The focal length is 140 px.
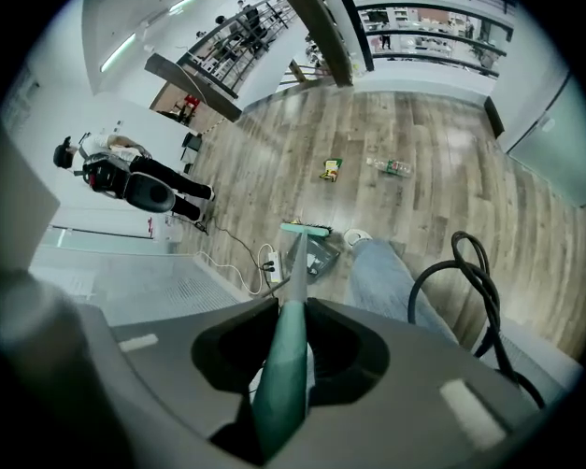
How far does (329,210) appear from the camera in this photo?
0.846 m

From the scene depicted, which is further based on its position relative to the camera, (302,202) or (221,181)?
(221,181)

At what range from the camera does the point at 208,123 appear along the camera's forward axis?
2.217 m

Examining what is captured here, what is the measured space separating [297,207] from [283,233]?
0.204m

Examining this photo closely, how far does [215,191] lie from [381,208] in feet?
5.698

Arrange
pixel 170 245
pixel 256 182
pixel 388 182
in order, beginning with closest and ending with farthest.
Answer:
pixel 388 182 < pixel 256 182 < pixel 170 245

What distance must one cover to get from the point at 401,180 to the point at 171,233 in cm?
291.5

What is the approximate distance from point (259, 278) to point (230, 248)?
0.461 m

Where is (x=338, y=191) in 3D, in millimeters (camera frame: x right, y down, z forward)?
(280, -265, 822)

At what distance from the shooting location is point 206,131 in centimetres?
220.8

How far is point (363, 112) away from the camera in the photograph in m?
0.749

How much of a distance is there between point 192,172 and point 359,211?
2.857 meters

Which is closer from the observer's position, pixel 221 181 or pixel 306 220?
pixel 306 220

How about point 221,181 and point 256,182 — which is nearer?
point 256,182

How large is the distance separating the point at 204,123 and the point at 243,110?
70.31 inches

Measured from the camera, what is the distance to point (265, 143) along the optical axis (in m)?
1.199

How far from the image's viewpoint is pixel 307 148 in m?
0.959

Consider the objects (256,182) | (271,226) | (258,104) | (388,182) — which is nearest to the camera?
(388,182)

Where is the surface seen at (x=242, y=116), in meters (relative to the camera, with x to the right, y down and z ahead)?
(-0.688, -1.598, 1.518)

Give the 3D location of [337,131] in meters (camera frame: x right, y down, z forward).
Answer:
(0.318, -0.730, 0.843)

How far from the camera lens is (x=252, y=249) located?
115.1 cm

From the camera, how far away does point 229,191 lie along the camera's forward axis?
141.4 centimetres

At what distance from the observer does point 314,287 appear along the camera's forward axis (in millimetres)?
856
